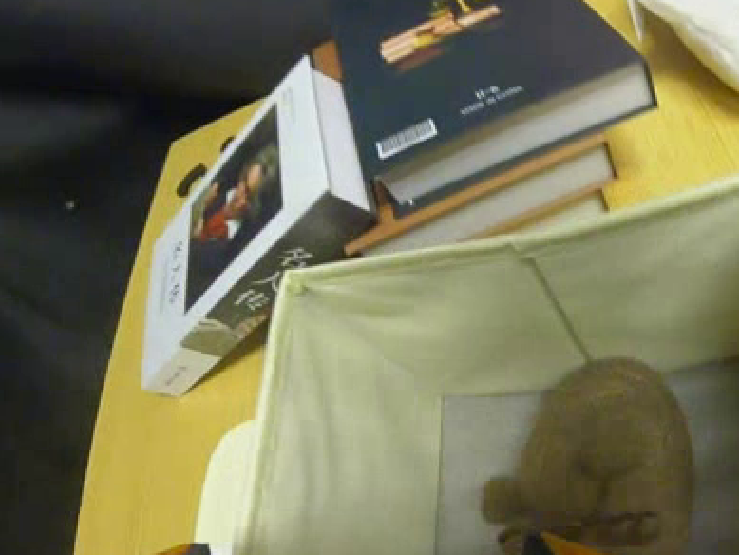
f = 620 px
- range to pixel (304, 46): 0.693 m
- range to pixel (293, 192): 0.378 m
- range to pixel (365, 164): 0.343 m
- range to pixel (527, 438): 0.324 m
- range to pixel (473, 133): 0.315 m
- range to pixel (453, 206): 0.349 m
